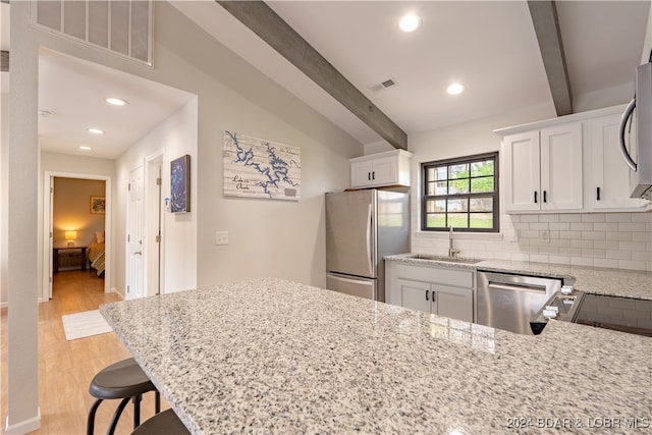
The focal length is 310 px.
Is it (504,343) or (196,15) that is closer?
(504,343)

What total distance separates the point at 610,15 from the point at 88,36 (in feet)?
11.7

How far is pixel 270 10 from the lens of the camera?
249cm

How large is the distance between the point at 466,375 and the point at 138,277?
14.8ft

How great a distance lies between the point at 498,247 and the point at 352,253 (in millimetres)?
1517

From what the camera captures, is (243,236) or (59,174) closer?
(243,236)

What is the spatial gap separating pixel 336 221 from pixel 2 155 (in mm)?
4198

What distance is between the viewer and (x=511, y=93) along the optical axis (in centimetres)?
286

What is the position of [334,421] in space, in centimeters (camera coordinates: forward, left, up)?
(49, -1, -33)

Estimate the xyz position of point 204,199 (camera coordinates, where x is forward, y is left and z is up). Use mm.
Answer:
(2760, 1093, 165)

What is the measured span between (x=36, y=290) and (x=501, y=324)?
3.42m

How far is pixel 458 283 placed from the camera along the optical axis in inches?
113

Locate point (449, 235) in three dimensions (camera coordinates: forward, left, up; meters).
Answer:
(3.51, -1.41, -0.21)

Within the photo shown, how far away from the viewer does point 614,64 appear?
7.79 feet

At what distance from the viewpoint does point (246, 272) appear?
304 centimetres

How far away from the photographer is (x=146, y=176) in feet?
12.8

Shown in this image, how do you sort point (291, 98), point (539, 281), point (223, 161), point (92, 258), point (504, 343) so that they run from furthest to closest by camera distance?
point (92, 258) > point (291, 98) > point (223, 161) > point (539, 281) > point (504, 343)

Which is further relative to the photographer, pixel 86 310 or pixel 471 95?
pixel 86 310

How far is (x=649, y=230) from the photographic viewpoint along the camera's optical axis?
7.86ft

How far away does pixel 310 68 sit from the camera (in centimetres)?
279

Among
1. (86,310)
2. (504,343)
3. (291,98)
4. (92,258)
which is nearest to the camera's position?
(504,343)

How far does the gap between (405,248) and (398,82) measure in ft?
6.23

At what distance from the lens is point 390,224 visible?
11.5 ft
